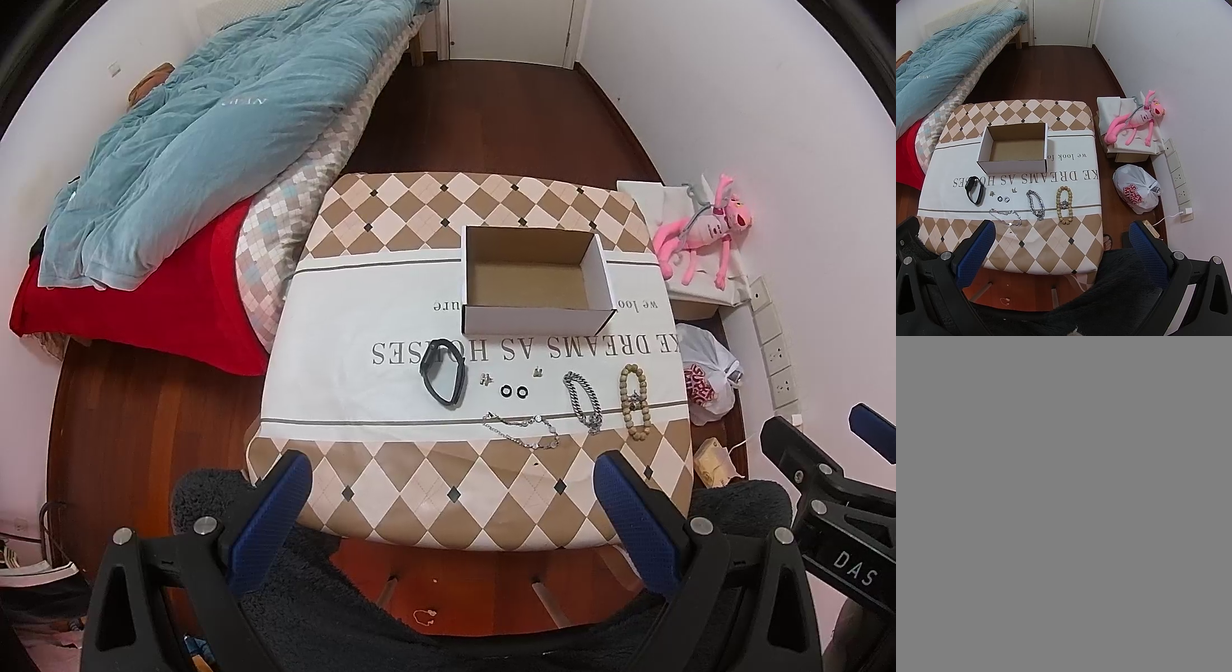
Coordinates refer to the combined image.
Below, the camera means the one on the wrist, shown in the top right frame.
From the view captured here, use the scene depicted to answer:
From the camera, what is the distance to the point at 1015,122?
515mm

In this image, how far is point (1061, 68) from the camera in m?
1.504

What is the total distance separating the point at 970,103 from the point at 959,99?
12.6 centimetres

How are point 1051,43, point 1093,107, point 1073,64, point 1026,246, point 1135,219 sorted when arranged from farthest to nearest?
point 1051,43
point 1073,64
point 1093,107
point 1135,219
point 1026,246

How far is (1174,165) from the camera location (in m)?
0.700

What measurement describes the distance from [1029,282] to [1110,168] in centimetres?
80.7

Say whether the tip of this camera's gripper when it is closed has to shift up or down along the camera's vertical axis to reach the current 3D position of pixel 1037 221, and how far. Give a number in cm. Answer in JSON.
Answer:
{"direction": "down", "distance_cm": 9.0}

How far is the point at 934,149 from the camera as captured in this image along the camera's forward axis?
0.446 m

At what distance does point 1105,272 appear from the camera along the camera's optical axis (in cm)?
33.2

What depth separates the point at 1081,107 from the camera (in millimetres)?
568

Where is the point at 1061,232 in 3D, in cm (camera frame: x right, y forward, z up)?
(-0.5, 36.6, -15.7)

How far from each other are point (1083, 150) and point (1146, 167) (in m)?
0.656

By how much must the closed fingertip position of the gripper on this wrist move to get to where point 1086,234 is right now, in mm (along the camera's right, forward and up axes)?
(57, 241, -122)

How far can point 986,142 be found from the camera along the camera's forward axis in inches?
16.24

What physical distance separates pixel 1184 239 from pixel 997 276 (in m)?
0.973

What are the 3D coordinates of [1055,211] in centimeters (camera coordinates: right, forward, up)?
(-2.2, 39.0, -10.9)

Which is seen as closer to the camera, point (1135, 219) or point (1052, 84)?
point (1135, 219)

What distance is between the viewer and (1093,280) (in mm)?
347

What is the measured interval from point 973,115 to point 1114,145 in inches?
26.25

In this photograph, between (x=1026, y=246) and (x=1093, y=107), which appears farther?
(x=1093, y=107)

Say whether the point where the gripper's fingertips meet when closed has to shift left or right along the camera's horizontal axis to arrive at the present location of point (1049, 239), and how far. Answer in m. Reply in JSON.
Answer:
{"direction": "left", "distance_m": 0.035}

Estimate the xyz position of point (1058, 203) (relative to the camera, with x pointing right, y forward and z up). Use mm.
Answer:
(-14, 396, -89)

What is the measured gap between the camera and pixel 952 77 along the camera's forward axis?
0.515 m

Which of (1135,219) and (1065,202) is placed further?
(1135,219)

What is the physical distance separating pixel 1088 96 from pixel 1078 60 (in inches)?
30.62

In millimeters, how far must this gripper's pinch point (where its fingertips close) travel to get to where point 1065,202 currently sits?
275

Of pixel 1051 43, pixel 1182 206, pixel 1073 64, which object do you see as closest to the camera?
pixel 1182 206
